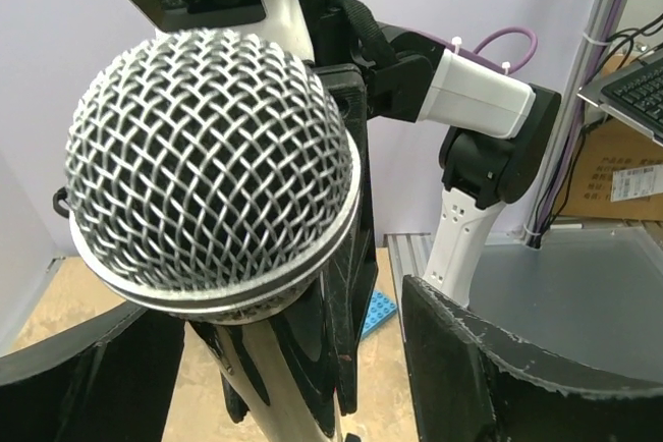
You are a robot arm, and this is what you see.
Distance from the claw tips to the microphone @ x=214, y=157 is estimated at 0.08 metres.
